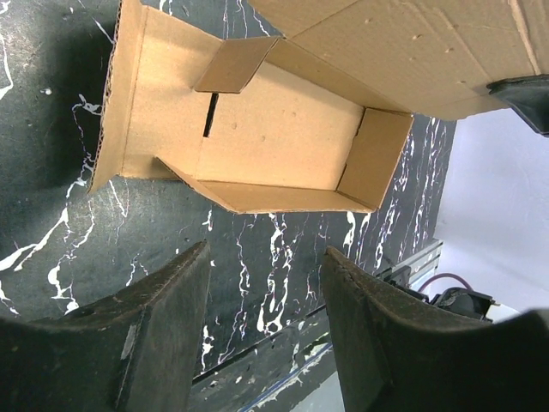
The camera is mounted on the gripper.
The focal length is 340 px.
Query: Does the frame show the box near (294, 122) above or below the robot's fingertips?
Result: Above.
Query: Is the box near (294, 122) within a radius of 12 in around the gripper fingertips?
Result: Yes.
